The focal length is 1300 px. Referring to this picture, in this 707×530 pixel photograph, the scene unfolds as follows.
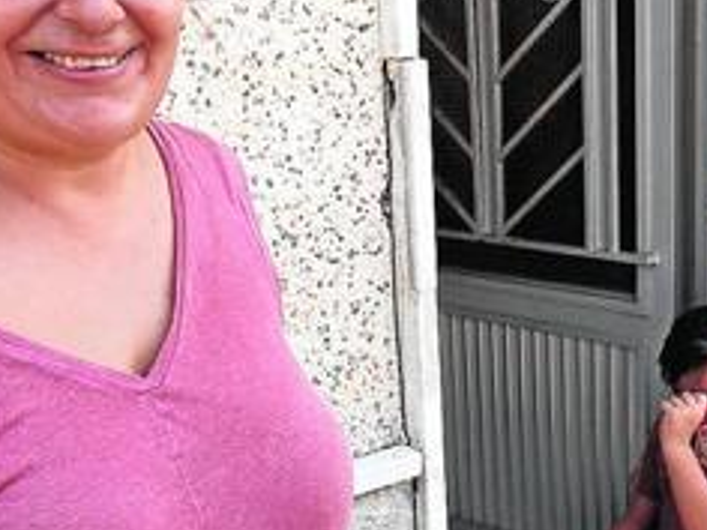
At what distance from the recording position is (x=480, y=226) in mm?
3666

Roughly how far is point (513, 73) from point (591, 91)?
306 mm

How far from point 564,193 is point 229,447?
2.36 meters

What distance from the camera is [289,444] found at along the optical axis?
1268 mm

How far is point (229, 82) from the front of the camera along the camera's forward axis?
203 centimetres

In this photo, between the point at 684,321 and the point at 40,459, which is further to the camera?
the point at 684,321

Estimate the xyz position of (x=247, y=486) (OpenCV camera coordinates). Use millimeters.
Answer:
(-96, 203, 1223)

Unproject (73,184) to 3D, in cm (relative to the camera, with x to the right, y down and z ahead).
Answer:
(-26, -8, 126)

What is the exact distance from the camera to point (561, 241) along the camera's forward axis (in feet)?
11.5

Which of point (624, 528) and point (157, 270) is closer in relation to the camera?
point (157, 270)

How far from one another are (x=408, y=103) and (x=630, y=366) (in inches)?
57.7

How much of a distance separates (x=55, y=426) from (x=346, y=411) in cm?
117

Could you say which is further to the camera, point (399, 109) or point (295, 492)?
point (399, 109)

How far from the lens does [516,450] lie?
3.78m

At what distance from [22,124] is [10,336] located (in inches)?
7.5

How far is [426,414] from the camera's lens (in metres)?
2.31

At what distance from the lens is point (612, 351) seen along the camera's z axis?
343cm

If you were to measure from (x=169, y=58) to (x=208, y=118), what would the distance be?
75cm

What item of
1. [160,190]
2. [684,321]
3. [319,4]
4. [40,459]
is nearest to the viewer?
[40,459]

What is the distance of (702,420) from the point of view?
292cm

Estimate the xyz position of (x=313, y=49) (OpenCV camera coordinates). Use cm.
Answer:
(-6, -35, 211)

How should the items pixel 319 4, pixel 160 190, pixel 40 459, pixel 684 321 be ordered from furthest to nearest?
pixel 684 321 → pixel 319 4 → pixel 160 190 → pixel 40 459

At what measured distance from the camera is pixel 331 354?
223 cm
